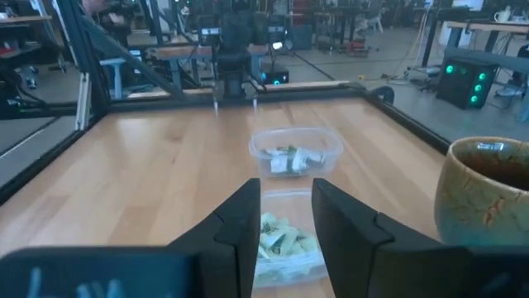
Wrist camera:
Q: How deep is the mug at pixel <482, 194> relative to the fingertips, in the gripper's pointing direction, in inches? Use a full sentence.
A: The axial distance from the jaws to the mug at pixel <482, 194> is 3.9 inches.
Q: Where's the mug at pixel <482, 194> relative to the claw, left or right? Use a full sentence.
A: Relative to the gripper, the mug at pixel <482, 194> is on the right.
